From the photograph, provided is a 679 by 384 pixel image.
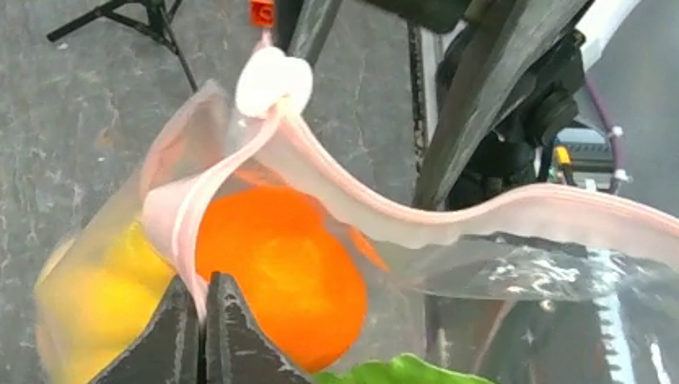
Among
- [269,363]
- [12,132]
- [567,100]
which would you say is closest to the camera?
[269,363]

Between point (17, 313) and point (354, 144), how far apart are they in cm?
30.4

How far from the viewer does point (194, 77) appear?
2.077 feet

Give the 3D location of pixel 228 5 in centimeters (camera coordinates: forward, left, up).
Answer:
(68.4, 11.0, 18.3)

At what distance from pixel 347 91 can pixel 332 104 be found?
20 mm

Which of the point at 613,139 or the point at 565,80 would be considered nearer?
the point at 565,80

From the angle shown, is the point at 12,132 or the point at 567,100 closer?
the point at 567,100

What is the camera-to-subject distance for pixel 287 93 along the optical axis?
0.171 meters

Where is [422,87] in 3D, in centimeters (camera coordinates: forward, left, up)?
(64.2, -6.9, 9.2)

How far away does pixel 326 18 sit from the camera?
0.585 ft

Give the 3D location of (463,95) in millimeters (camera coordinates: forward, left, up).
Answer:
(184, -30, 24)

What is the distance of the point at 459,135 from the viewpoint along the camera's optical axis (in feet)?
0.584

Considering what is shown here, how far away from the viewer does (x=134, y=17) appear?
65.3cm

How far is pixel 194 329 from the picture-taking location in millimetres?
110

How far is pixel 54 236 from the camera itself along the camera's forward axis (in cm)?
53.4

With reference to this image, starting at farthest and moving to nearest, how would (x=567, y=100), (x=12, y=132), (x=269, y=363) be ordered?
(x=12, y=132) → (x=567, y=100) → (x=269, y=363)

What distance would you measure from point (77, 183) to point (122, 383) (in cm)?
51.6

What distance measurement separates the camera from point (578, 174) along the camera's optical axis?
600 mm

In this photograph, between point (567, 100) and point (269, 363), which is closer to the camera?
point (269, 363)

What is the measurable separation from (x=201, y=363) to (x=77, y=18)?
611mm

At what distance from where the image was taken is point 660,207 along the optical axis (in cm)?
59.1

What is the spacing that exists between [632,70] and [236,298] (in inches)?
24.39

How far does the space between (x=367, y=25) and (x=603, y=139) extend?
8.98 inches
